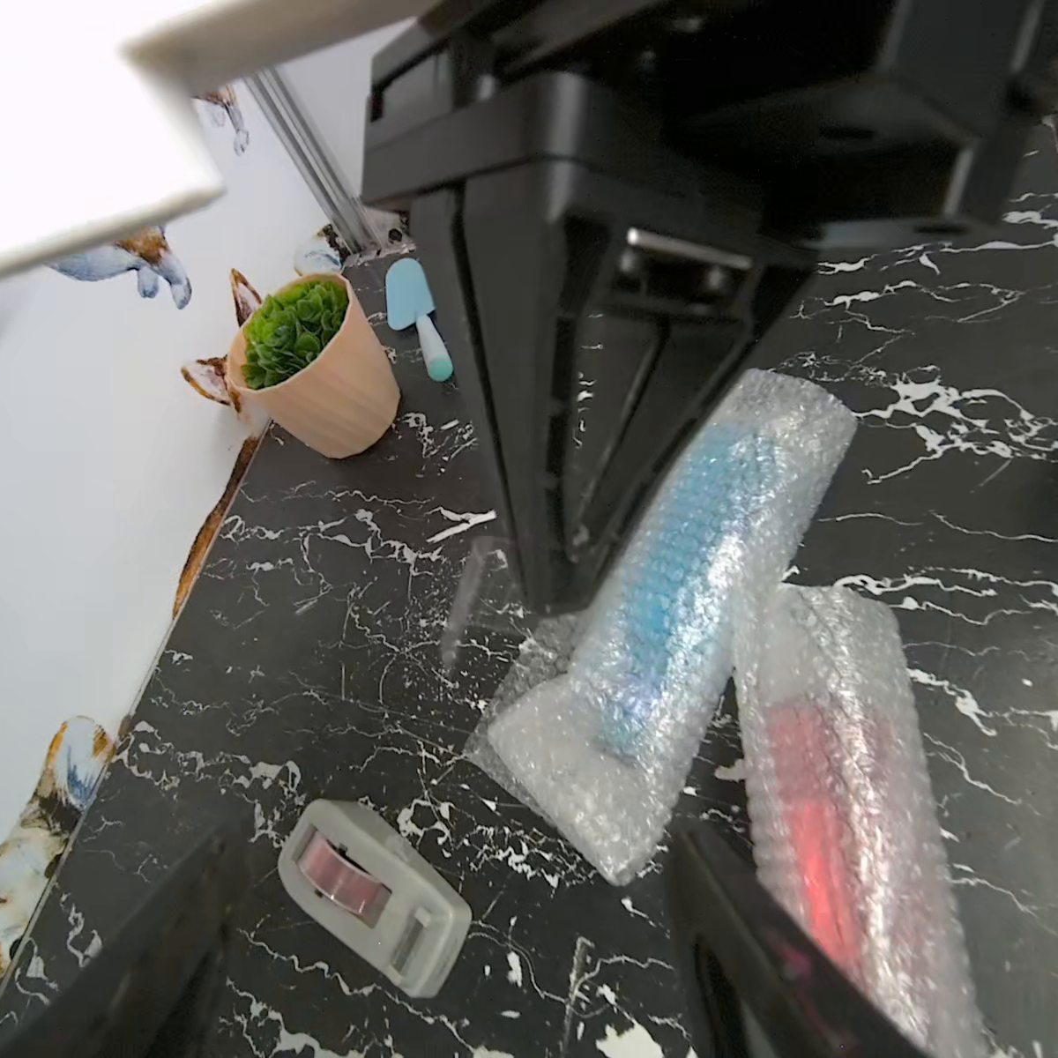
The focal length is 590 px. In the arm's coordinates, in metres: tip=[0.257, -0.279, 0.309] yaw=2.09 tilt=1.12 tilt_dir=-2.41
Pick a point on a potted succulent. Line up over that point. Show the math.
Potted succulent: at (310, 367)
Going straight down, the gripper lands at: (681, 926)
Offset right in the image ~ -0.202 m
Offset up in the image ~ 0.360 m
Image right, in the arm's axes = (cos(yaw), sin(yaw)) = (cos(2.09), sin(2.09)) = (-0.496, 0.868)
Image up, in the arm's axes = (-sin(yaw), cos(yaw)) = (-0.868, -0.496)
Move = offset right * image right + offset up * image up = -0.202 * (-0.496, 0.868) + 0.360 * (-0.868, -0.496) = (-0.212, -0.354) m
Target = tip + move = (0.257, -0.279) + (-0.212, -0.354) = (0.045, -0.633) m
Length of the move = sqrt((-0.212)**2 + (-0.354)**2) = 0.413 m
Lined up to begin with (within 0.02 m)? 0.413 >= 0.02, so no
